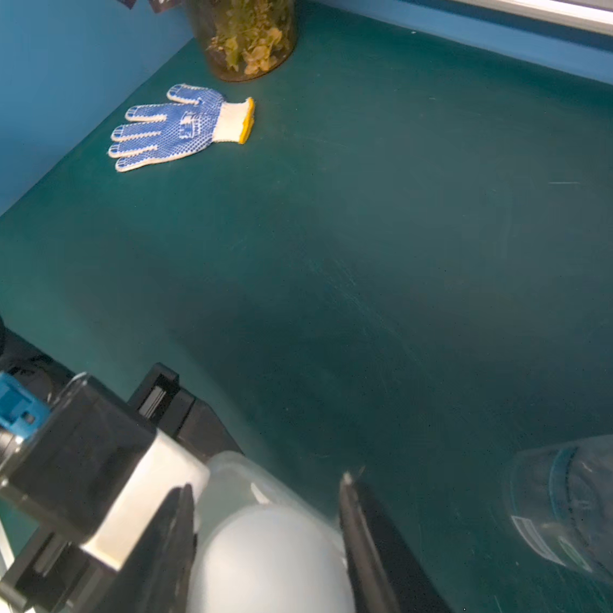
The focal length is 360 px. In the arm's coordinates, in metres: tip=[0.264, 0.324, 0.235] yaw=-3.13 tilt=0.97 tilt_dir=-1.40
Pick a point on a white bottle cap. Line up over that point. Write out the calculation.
White bottle cap: at (270, 571)
Going straight down, the gripper lands at: (323, 511)
Offset right in the picture ≈ 0.007 m (as if seen from straight overhead; perspective puts the point's pixel left of the landing spot)
Offset up in the picture ≈ -0.010 m
Picture right, in the arm's axes = (cos(yaw), sin(yaw)) = (cos(-3.13), sin(-3.13)) = (-1.000, -0.012)
Picture up, in the arm's axes = (-sin(yaw), cos(yaw)) = (0.012, -1.000)
Move = offset right * picture right + offset up * picture up = 0.007 * (-1.000, -0.012) + (-0.010) * (0.012, -1.000) = (-0.007, 0.010) m
Goal = tip + move = (0.264, 0.324) + (-0.007, 0.010) = (0.257, 0.334) m
Distance to move = sqrt((-0.007)^2 + 0.010^2) = 0.012 m
Lined up before moving (within 0.02 m)? 0.012 < 0.02, so yes
